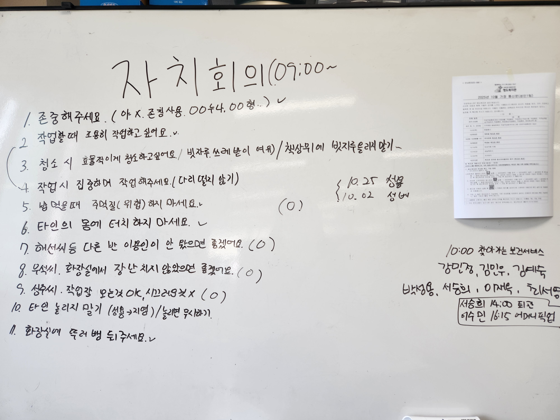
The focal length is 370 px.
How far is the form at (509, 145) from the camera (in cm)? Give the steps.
Edge pixels: (503, 75), (503, 217)
Real size ≈ 29.4 cm
Size in pixels = 217 - 75 = 142 px
Distance = focal length × real size / size in pixels = 370 × 29.4 / 142 = 76.6 cm
